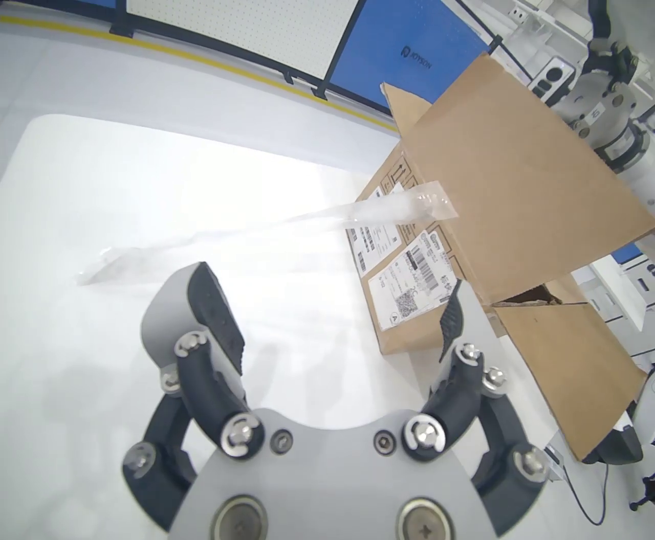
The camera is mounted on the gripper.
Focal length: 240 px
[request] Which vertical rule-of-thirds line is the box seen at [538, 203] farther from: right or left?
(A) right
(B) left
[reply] B
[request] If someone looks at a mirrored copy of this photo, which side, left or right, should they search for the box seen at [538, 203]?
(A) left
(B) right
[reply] A
